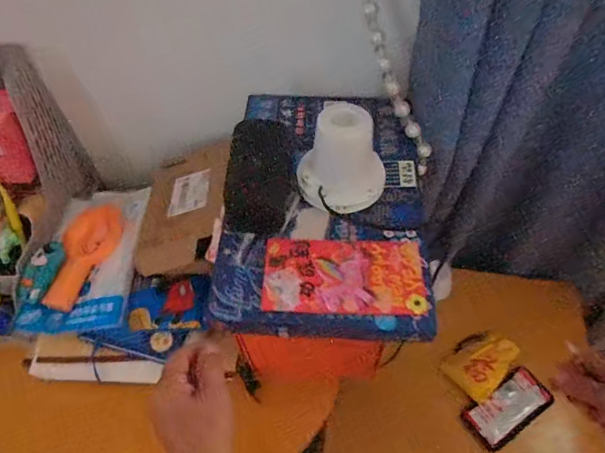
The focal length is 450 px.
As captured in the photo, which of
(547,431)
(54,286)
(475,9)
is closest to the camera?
(475,9)

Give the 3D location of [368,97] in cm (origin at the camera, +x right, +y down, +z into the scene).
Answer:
(8.0, -15.7, 54.7)

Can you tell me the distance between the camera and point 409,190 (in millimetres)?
536

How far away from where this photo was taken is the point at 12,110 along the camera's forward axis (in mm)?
568

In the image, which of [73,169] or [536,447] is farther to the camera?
[536,447]

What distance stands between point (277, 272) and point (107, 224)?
11.69 inches

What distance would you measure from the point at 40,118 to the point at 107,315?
0.939 ft

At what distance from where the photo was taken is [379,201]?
1.738ft

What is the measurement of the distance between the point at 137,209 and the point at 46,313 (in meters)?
0.180

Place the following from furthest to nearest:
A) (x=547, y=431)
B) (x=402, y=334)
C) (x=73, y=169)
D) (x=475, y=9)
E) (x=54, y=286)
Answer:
(x=547, y=431) > (x=73, y=169) > (x=54, y=286) > (x=475, y=9) > (x=402, y=334)

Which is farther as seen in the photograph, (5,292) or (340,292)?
(5,292)

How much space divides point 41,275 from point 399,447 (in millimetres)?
754

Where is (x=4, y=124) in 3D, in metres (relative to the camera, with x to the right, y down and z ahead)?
(-0.384, -0.132, 0.569)

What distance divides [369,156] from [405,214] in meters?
0.078

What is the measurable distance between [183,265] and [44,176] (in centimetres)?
23.6

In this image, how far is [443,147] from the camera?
0.614 m

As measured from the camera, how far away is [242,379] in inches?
22.87

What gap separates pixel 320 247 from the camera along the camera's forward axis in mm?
487

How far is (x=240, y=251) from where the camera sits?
482 millimetres

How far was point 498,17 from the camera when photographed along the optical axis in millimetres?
482

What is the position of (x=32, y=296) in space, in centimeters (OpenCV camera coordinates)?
(-34.2, 8.9, 56.1)

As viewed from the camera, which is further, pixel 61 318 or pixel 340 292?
pixel 61 318

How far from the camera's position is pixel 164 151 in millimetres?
739
